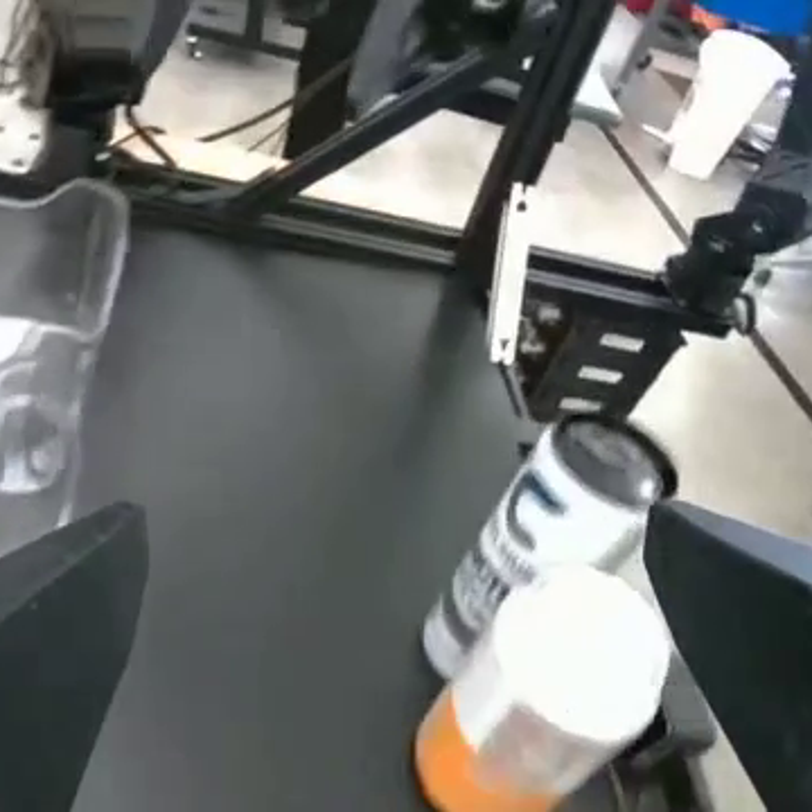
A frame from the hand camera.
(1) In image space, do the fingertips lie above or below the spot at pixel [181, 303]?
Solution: below
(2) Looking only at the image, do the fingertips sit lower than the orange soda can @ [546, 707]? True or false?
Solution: false
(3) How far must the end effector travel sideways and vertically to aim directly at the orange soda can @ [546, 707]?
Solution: right 64 mm / down 130 mm
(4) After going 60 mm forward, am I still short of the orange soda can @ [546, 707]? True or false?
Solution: true
